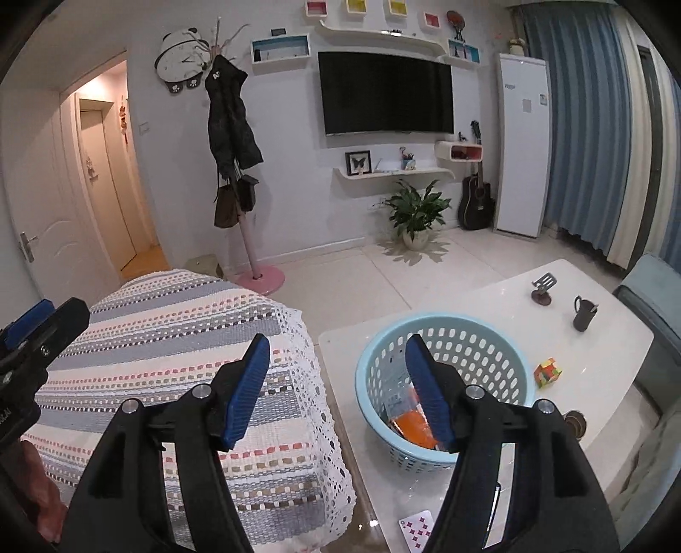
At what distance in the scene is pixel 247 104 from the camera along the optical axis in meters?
1.376

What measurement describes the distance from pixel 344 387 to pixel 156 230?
182.0 centimetres

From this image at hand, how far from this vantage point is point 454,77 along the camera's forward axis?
158.5 centimetres

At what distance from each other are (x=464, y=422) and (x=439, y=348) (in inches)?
17.12

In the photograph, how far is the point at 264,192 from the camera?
171.8 centimetres

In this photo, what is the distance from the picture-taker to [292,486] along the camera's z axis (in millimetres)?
172

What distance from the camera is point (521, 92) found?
1.366 m

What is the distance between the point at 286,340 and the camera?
0.319 metres

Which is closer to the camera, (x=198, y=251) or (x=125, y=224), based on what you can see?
(x=198, y=251)

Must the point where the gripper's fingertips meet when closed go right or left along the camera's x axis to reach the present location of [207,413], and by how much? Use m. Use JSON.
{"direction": "left", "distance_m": 0.041}

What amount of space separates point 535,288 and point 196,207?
6.689ft

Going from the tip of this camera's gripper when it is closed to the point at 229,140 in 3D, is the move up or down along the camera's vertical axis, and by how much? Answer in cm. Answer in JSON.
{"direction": "up", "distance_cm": 73.3}

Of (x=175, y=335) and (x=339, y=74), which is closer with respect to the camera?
(x=175, y=335)

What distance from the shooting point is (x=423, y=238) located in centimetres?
192.1

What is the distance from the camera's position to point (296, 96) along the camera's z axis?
56.58 inches

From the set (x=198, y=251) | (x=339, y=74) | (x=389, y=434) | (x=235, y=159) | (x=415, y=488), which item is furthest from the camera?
(x=198, y=251)

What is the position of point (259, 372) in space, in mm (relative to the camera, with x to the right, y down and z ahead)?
(-33, 40, 99)

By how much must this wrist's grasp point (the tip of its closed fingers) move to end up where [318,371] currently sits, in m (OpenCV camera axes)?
(-0.025, 0.073, 0.161)

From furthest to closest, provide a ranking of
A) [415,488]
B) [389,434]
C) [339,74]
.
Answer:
[339,74], [415,488], [389,434]

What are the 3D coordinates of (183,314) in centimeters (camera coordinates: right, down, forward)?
(-25.1, 6.1, 36.5)

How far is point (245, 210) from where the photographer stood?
149.2 cm

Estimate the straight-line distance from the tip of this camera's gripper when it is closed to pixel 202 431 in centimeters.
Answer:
8.4

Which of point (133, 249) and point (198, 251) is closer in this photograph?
point (198, 251)

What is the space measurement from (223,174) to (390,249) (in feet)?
4.411

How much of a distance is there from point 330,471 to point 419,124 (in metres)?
2.111

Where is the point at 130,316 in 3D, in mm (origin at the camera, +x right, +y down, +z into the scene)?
(-384, 73, 364)

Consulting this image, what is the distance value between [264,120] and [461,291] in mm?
1692
